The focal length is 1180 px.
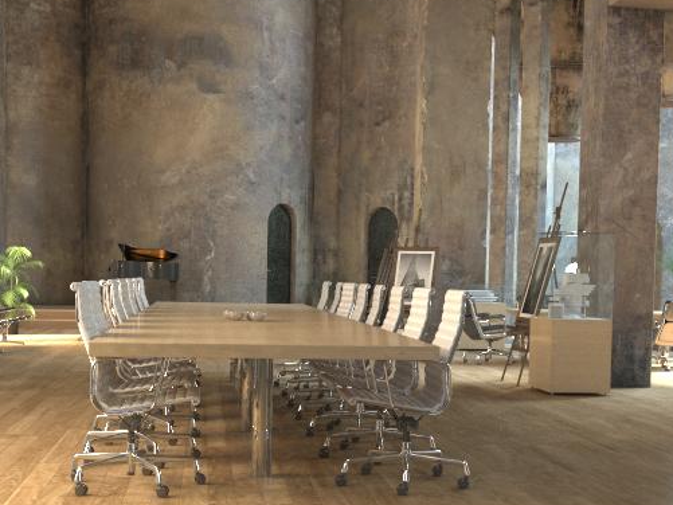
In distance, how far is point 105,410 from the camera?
18.6ft

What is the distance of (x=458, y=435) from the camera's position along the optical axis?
803 cm

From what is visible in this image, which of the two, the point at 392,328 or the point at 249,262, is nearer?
the point at 392,328

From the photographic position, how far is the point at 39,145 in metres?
25.2

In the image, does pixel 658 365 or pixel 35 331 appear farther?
pixel 35 331

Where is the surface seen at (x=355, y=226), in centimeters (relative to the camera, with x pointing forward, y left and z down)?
(2649, -43, -57)

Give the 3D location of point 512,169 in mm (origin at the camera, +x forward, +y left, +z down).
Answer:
(20090, -2990, -1393)

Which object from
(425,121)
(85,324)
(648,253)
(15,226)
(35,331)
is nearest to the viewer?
(85,324)

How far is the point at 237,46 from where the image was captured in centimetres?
2512

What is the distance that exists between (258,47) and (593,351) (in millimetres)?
15783

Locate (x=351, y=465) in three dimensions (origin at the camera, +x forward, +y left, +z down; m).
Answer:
(6.69, -0.08, 1.22)

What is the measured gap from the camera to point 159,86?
2498 centimetres

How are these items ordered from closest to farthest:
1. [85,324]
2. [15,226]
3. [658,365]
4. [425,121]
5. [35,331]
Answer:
1. [85,324]
2. [658,365]
3. [425,121]
4. [35,331]
5. [15,226]

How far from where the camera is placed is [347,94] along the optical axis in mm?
26895

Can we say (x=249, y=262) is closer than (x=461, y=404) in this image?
No

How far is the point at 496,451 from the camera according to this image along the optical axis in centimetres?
730

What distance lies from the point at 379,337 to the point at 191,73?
19433 millimetres

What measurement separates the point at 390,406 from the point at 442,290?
1308 cm

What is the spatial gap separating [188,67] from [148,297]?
4.82 meters

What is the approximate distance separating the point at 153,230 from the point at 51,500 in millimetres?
19625

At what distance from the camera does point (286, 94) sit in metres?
25.8

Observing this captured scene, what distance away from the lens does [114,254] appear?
83.2 feet

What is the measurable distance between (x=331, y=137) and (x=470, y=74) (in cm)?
854
